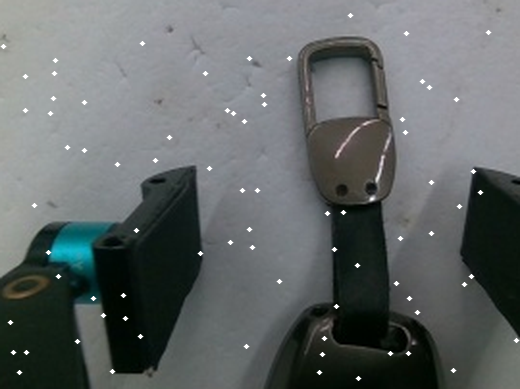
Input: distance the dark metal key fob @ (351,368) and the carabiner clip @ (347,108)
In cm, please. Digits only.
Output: 6.2
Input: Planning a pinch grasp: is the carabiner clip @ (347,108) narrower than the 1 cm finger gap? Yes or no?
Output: no
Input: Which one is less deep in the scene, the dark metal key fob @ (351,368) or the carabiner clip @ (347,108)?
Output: dark metal key fob
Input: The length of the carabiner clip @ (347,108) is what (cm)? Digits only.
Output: 4.3
